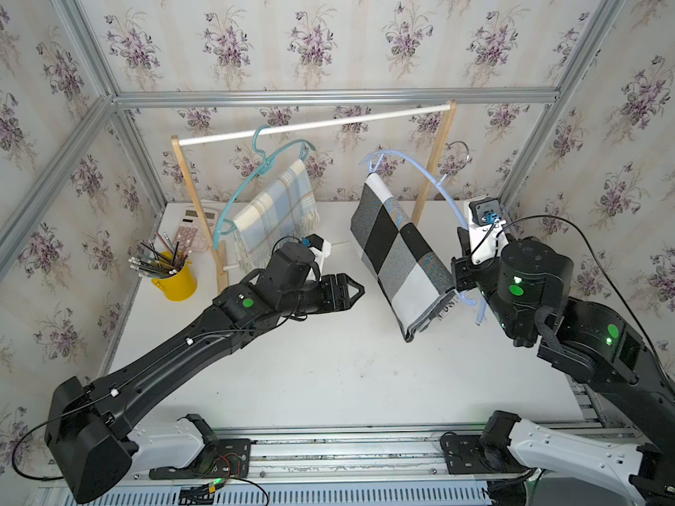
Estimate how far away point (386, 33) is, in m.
0.878
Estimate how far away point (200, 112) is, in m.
1.033
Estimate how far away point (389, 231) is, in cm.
71.3
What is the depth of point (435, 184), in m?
0.620
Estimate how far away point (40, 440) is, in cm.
73.4
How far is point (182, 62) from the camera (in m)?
0.919
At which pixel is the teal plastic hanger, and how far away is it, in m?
(229, 229), 0.804 m
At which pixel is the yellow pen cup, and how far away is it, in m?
(181, 286), 0.923 m
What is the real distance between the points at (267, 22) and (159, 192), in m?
0.657
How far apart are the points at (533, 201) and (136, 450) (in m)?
1.184
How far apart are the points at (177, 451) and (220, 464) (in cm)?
19.8
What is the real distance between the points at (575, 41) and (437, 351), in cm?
83.6
